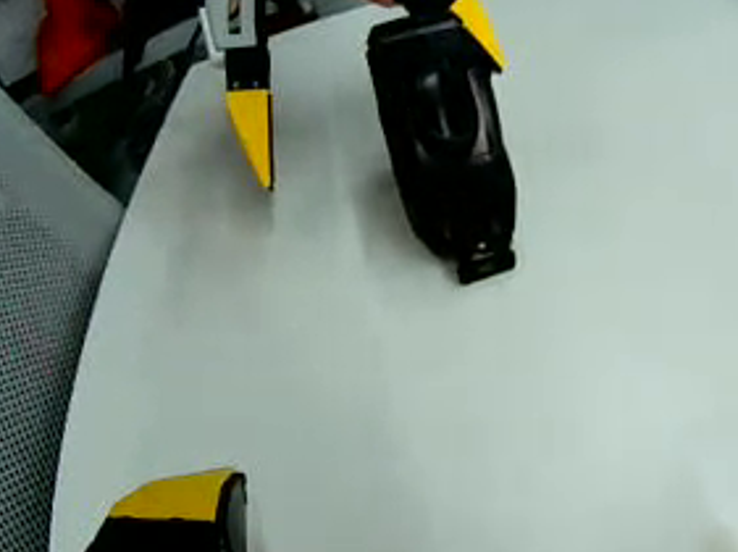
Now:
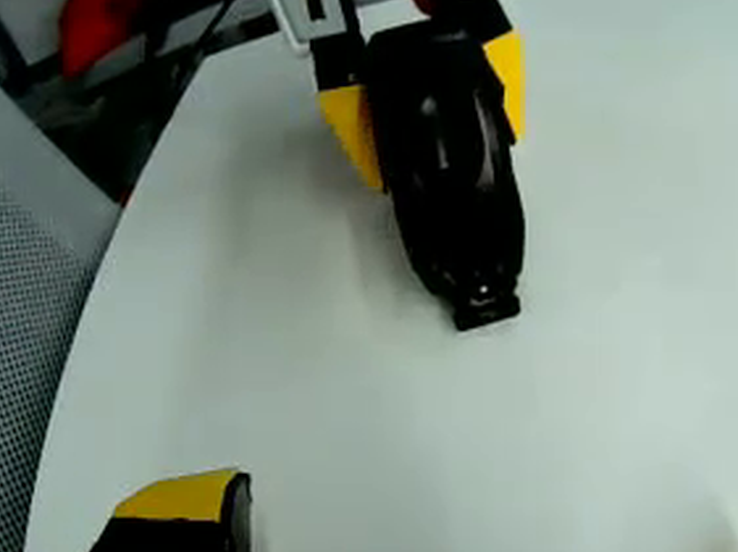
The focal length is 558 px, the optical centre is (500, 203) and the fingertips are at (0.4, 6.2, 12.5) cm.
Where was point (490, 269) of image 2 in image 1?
[487, 228]
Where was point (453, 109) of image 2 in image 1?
[450, 85]
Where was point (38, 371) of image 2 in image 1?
[50, 363]
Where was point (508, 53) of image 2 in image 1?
[490, 44]
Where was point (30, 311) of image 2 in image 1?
[40, 306]
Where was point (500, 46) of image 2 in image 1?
[480, 34]
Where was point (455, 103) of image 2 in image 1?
[452, 81]
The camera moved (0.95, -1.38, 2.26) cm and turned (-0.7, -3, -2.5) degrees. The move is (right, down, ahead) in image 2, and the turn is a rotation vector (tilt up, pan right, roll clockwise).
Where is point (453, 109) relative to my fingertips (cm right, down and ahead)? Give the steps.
In image 1: (450, 85)
Lens distortion: small
Corrected for the turn = (450, 85) rotated by (0.7, 3, 2.5) degrees = (485, 77)
Parallax in x = 485 - 453 = 32 px
Pixels from centre = 485 - 500 = -15 px
Depth = (focal length · move right - pixels from centre · move ahead) / parallax = (558 · 0.95 - (-15) · 2.26) / 32 = (530.1 - (-33.9)) / 32 = 564 / 32 = 17.6 cm
Right of the camera = (x - centre x) · depth / focal length = (453 - 500) · 17.6 / 558 = -1.5 cm
Down from the camera = (y - centre y) · depth / focal length = (109 - 203) · 17.6 / 558 = -3.0 cm
Offset = (right, down, depth) - fingertips = (-1.5, -3.0, 17.6) - (0.4, 6.2, 12.5) = (-1.9, -9.2, 5.1) cm
Between the fingers? no
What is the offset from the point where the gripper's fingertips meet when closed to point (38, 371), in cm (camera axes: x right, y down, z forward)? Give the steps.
In image 1: (50, 363)
Lens distortion: too large to triangulate
Depth by eye ≈ 19.7 cm
Right of the camera ≈ -23.0 cm
Down from the camera ≈ 8.4 cm
Offset = (right, down, depth) - fingertips = (-23.0, 8.4, 19.7) - (0.4, 6.2, 12.5) = (-23.4, 2.2, 7.2) cm
Between the fingers? no
